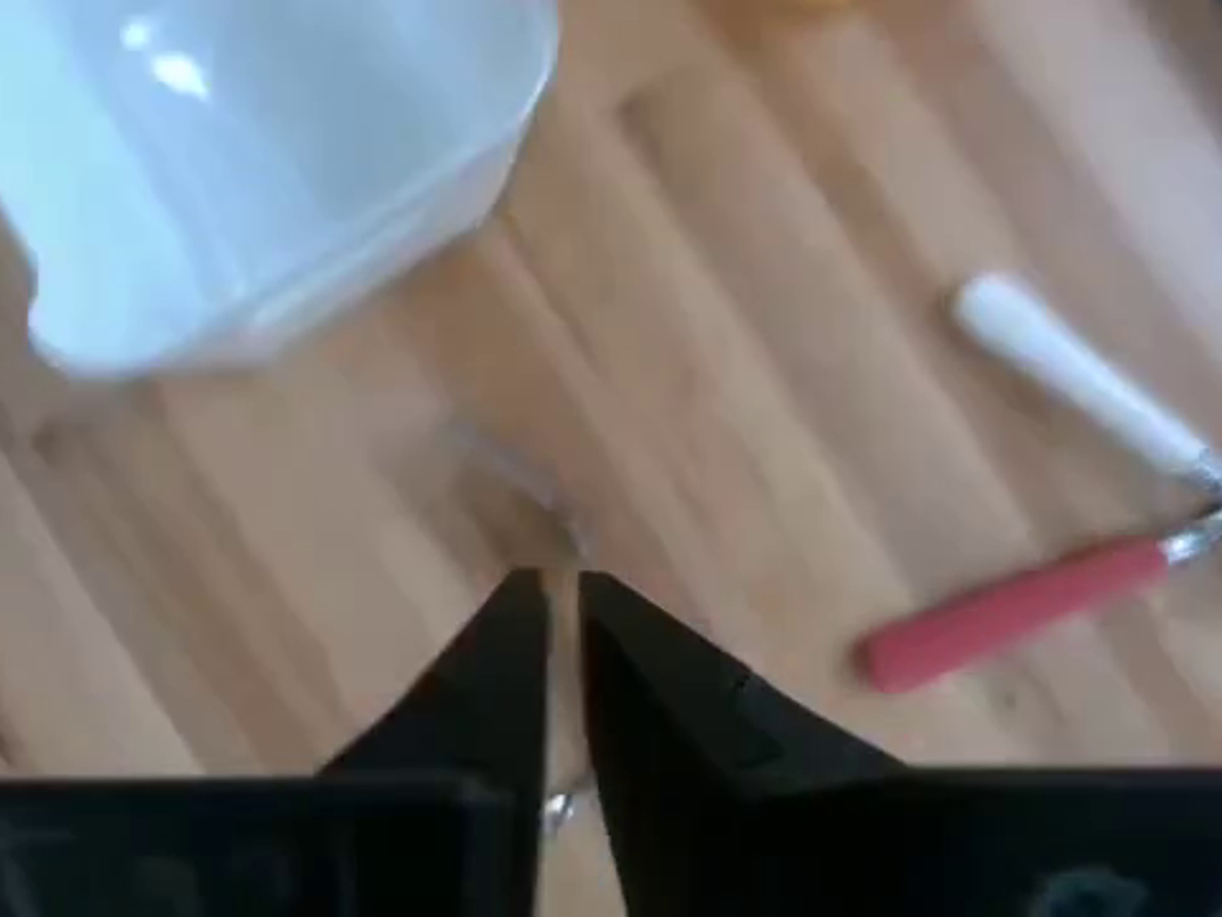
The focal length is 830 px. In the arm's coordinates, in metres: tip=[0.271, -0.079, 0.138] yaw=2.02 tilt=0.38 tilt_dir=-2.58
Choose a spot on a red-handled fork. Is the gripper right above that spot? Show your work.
Red-handled fork: at (1011, 612)
Where the gripper would land: (546, 528)
Error right in the picture ≈ 0.145 m
Error up in the picture ≈ -0.026 m
Picture right, in the arm's axes = (cos(yaw), sin(yaw)) = (cos(2.02), sin(2.02)) = (-0.434, 0.901)
Picture up, in the arm's axes = (-sin(yaw), cos(yaw)) = (-0.901, -0.434)
Move = error right · picture right + error up · picture up = 0.145 · (-0.434, 0.901) + (-0.026) · (-0.901, -0.434) = (-0.040, 0.142) m
Target = tip + move = (0.271, -0.079) + (-0.040, 0.142) = (0.231, 0.063) m
Distance to move = √((-0.040)² + 0.142²) = 0.148 m
Lined up (within 0.02 m)? 0.148 ≥ 0.02, so no
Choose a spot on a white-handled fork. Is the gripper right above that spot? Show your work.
White-handled fork: at (1080, 373)
Where the gripper would land: (546, 528)
Error right in the picture ≈ 0.168 m
Error up in the picture ≈ 0.050 m
Picture right, in the arm's axes = (cos(yaw), sin(yaw)) = (cos(2.02), sin(2.02)) = (-0.434, 0.901)
Picture up, in the arm's axes = (-sin(yaw), cos(yaw)) = (-0.901, -0.434)
Move = error right · picture right + error up · picture up = 0.168 · (-0.434, 0.901) + 0.050 · (-0.901, -0.434) = (-0.118, 0.130) m
Target = tip + move = (0.271, -0.079) + (-0.118, 0.130) = (0.153, 0.051) m
Distance to move = √((-0.118)² + 0.130²) = 0.176 m
Lined up (within 0.02 m)? 0.176 ≥ 0.02, so no
